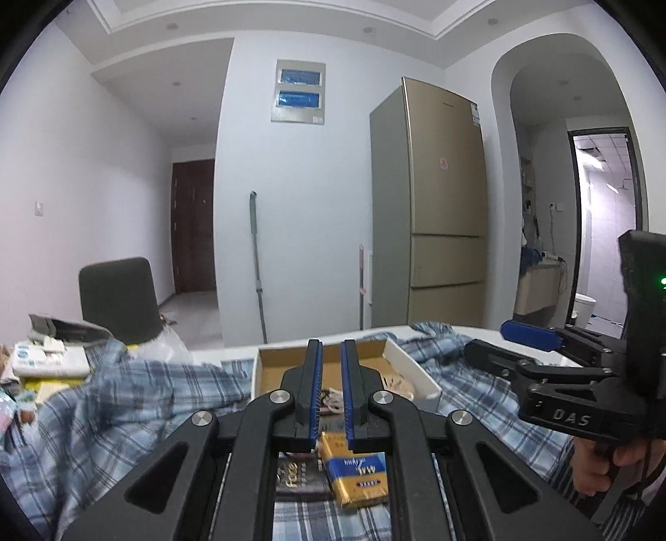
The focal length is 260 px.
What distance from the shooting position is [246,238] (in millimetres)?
1385

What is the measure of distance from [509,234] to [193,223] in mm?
4036

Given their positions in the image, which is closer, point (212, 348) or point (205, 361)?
point (205, 361)

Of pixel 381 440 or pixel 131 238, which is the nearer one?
pixel 381 440

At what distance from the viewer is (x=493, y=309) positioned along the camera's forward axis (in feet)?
4.815

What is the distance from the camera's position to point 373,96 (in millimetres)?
1401

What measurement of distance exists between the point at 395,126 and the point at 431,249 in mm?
666

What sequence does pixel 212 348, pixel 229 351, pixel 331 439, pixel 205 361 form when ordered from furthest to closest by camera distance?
1. pixel 212 348
2. pixel 229 351
3. pixel 205 361
4. pixel 331 439

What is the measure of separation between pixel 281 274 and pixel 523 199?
2346 mm

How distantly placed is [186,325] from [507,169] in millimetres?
3295

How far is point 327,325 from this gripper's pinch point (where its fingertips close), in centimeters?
149.6

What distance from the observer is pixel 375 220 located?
4.958ft

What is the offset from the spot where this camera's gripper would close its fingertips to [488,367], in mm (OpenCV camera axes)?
(102, 21, 7)

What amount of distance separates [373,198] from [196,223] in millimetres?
3163

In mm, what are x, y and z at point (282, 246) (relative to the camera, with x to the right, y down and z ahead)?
(-289, -200, 1448)

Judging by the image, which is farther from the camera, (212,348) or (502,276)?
(212,348)

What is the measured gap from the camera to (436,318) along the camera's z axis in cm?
122.9

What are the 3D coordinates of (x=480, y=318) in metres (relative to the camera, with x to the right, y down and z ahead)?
(0.881, 0.225, 1.337)

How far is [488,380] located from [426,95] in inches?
50.92

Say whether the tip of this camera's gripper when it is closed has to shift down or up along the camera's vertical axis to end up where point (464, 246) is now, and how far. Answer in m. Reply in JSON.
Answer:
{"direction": "up", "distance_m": 0.213}

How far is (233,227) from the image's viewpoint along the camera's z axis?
135.3cm

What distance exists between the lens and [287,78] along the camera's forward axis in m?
1.229

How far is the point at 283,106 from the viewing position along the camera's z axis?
50.27 inches

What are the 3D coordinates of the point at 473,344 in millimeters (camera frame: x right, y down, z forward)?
(96, 43, 152)

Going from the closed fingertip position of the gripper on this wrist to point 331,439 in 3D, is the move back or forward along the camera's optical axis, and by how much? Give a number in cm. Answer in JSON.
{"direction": "forward", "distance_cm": 9.1}

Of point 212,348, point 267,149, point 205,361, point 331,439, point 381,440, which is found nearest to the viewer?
point 381,440

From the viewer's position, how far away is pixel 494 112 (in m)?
1.186
